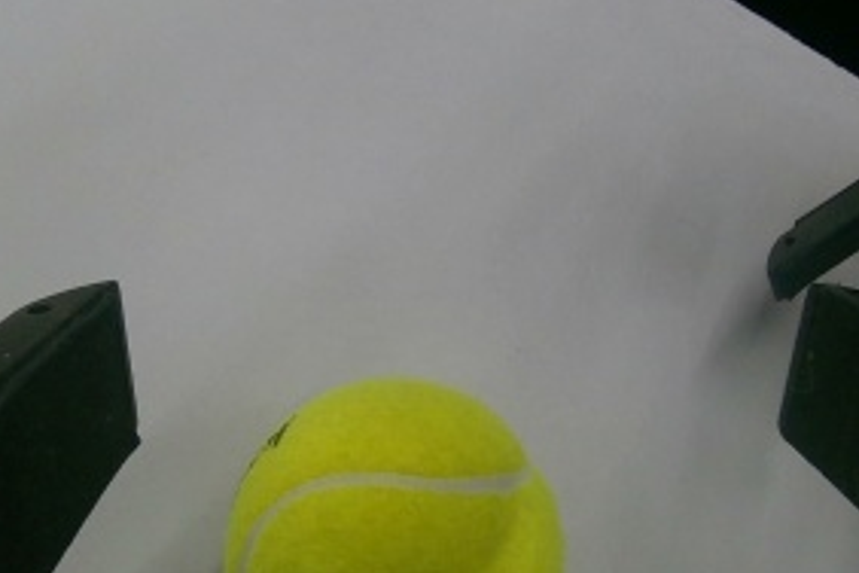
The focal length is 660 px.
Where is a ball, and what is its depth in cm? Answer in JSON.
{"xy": [397, 525], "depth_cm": 10.6}
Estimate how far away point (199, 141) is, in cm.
21.4
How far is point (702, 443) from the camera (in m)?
0.209
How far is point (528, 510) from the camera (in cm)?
11.6
